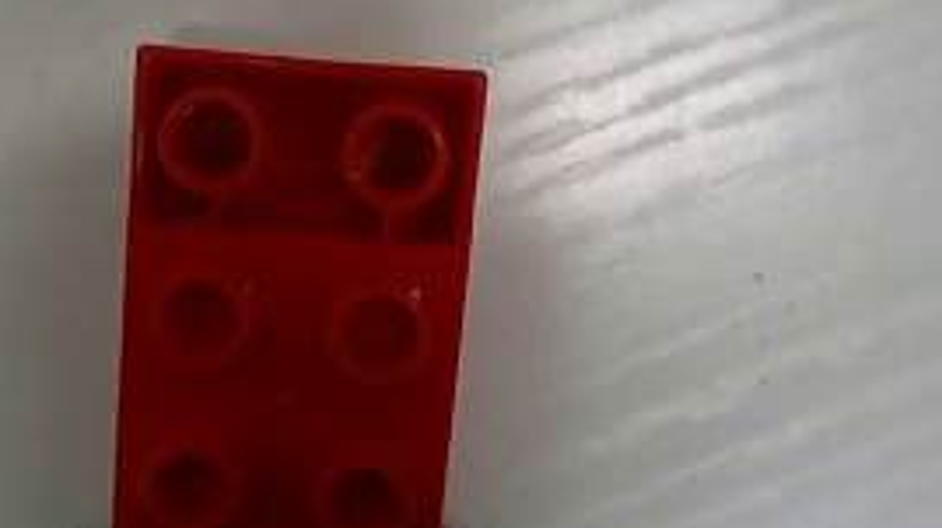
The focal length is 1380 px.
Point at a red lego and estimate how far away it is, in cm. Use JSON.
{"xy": [302, 190], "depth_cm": 12.8}
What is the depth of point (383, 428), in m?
0.130
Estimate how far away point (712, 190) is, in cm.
14.2
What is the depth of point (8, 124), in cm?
14.3
